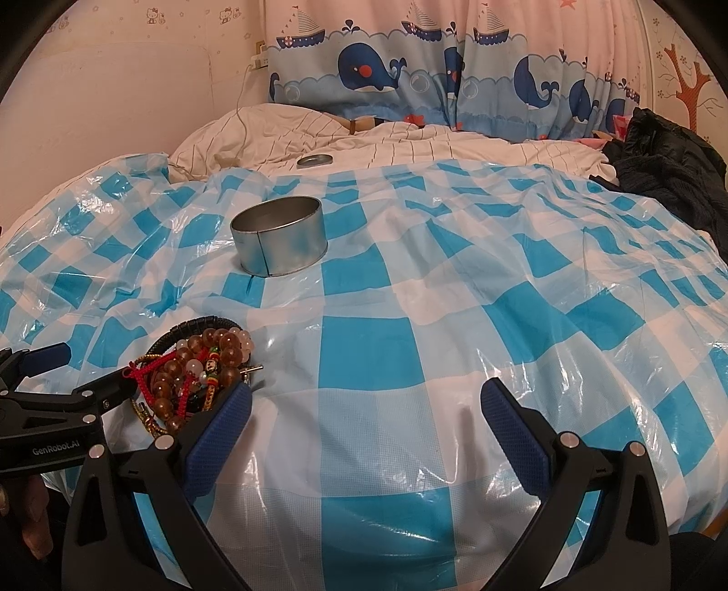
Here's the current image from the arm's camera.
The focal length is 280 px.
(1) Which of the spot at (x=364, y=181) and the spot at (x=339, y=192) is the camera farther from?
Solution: the spot at (x=364, y=181)
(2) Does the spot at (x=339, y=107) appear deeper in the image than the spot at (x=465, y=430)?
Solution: yes
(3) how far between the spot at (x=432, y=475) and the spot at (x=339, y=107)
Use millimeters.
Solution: 1239 mm
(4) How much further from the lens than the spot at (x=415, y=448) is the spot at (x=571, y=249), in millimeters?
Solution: 121 mm
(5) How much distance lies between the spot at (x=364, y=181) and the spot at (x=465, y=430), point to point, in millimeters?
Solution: 492 mm
